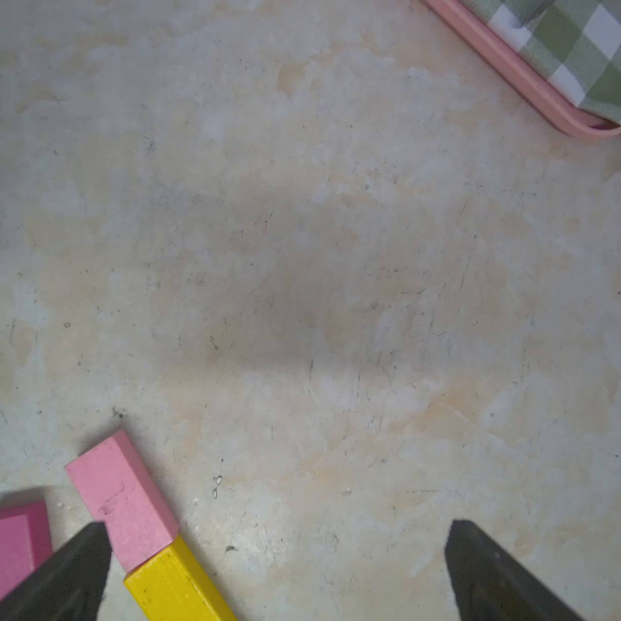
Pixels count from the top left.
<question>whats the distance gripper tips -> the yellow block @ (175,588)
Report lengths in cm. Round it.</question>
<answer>12</answer>
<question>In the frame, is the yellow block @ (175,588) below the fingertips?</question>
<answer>yes</answer>
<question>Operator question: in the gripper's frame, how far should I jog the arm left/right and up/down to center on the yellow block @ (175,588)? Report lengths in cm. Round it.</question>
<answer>5 left, 10 down</answer>
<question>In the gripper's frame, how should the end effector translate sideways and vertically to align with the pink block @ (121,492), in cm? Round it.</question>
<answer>8 left, 6 down</answer>
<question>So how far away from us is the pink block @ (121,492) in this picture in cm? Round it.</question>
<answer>17</answer>
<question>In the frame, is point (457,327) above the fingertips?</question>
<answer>yes</answer>
